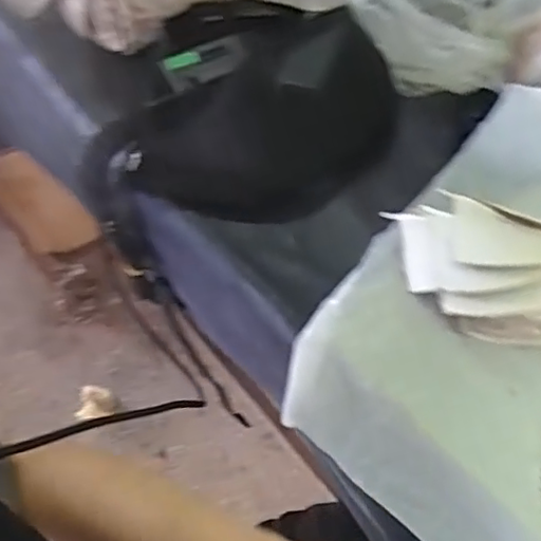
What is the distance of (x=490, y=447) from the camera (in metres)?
0.395

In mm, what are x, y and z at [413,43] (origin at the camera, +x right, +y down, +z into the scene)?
(147, -222, 663)

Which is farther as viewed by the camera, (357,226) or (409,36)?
(409,36)

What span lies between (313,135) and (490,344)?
0.832 feet

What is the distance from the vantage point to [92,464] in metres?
0.376

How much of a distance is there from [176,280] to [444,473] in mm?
368

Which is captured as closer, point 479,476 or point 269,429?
point 479,476

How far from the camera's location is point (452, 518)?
1.262 feet

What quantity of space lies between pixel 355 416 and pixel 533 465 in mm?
125

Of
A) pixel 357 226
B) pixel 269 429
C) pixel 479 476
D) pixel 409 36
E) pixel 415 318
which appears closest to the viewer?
pixel 479 476

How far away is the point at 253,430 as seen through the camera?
124.0 centimetres

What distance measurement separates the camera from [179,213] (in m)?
0.613

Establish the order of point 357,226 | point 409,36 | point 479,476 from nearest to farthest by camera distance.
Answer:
point 479,476
point 357,226
point 409,36

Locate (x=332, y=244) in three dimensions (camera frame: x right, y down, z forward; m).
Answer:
(0.057, -0.020, 0.567)

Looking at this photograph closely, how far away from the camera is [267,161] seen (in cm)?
59.8

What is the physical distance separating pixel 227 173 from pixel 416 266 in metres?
0.204

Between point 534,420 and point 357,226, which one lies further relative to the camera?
point 357,226

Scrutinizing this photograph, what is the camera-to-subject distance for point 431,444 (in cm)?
40.7

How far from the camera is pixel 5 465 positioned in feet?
1.259

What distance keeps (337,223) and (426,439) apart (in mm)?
234

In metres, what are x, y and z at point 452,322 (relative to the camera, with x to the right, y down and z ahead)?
(0.136, 0.039, 0.464)

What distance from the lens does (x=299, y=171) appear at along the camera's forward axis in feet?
2.005

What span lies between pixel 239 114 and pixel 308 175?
0.259ft
